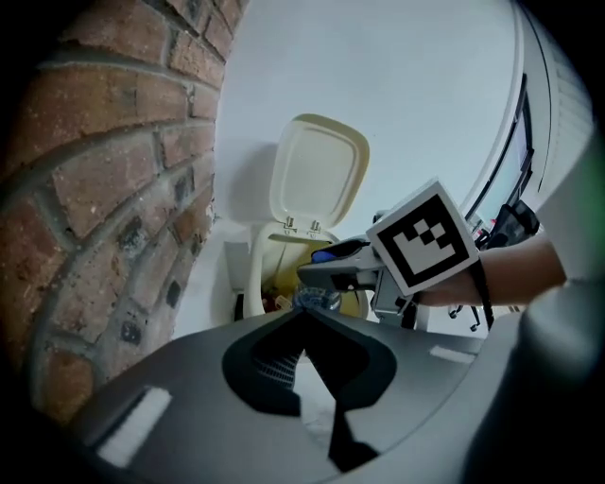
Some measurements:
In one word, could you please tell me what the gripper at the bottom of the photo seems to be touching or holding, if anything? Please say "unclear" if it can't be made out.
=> Unclear
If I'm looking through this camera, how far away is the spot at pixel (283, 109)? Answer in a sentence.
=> The distance between the lens and the spot at pixel (283, 109) is 233mm.
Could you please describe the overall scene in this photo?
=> A wide-angle view looks past a dark gripper towards an open, cream-coloured bin with its lid raised against a pale wall. A brick wall curves along the left side. On the right, a person's arm is visible beside a device with a black-and-white square marker.
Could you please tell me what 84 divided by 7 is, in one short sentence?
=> 84 divided by 7 is 12.
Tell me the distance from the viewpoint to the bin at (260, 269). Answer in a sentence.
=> In camera coordinates, the bin at (260, 269) has a depth of 230mm.
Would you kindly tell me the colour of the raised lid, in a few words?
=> Cream or off-white
